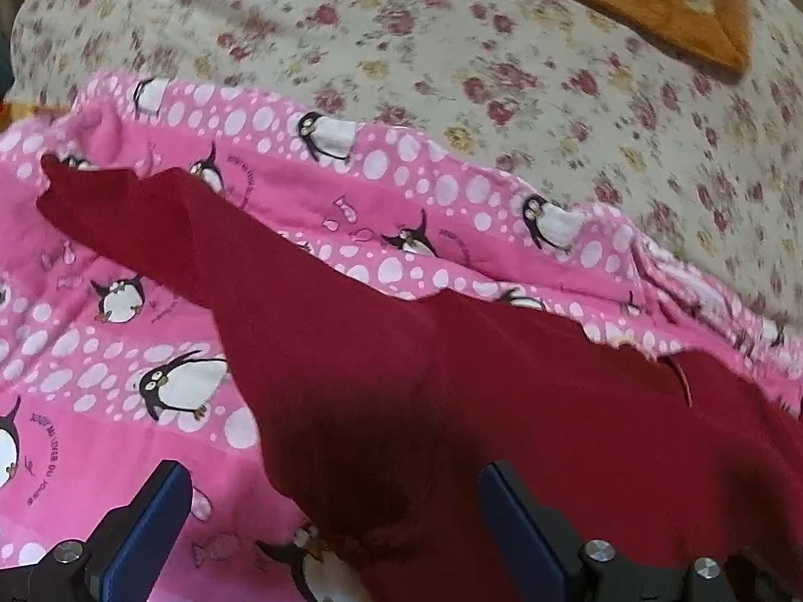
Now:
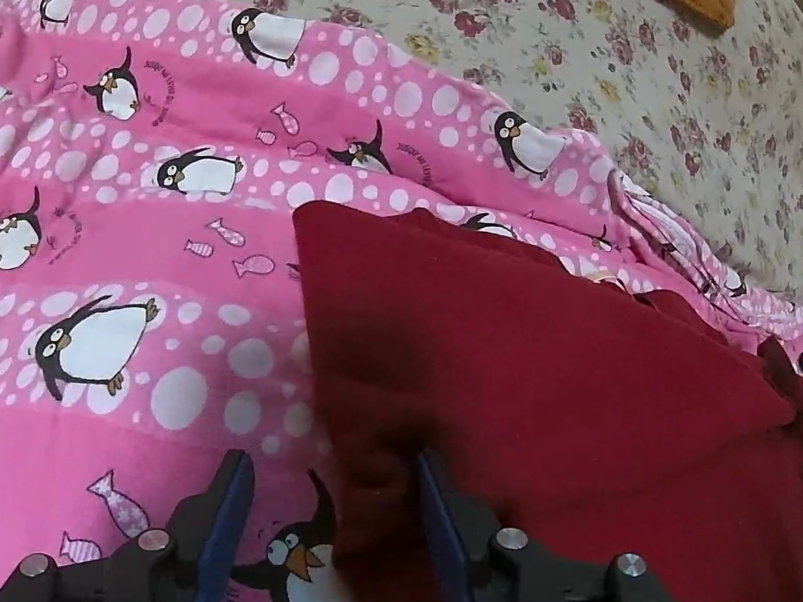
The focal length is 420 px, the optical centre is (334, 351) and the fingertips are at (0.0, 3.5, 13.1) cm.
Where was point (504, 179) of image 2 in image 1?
[534, 256]
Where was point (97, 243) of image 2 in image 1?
[190, 309]
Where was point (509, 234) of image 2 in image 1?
[539, 306]
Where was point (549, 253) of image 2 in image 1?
[575, 322]
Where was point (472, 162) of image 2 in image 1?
[505, 242]
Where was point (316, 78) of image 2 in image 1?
[369, 173]
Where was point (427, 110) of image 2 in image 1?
[463, 198]
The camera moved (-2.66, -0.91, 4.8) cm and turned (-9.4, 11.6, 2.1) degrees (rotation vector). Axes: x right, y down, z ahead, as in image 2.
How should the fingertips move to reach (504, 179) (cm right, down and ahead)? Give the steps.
In image 1: (534, 256)
Lens distortion: large, but it mostly cancels out here
Corrected for the turn = (534, 256) rotated by (9.4, -11.6, -2.1) degrees = (440, 184)
Shift in x = 440 - 504 = -64 px
Pixels from centre = 440 - 334 = 106 px
Depth = (focal length * move right - pixels from centre * move ahead) / shift = (420 * (-2.66) - 106 * 4.8) / (-64) = (-1117.2 - 508.8) / (-64) = -1626 / (-64) = 25.4 cm
Right of the camera ≈ 11.7 cm
Down from the camera ≈ -11.9 cm
From the fingertips = (right, down, depth) - fingertips = (11.7, -11.9, 25.4) - (0.0, 3.5, 13.1) = (11.7, -15.4, 12.3) cm
Between the fingers? no
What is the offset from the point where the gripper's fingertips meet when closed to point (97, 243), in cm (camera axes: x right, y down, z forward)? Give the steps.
In image 1: (190, 309)
Lens distortion: too large to triangulate
Depth by eye ≈ 18.0 cm
Right of the camera ≈ -11.8 cm
Down from the camera ≈ -5.4 cm
From the fingertips = (right, down, depth) - fingertips = (-11.8, -5.4, 18.0) - (0.0, 3.5, 13.1) = (-11.8, -8.9, 4.9) cm
Between the fingers? no
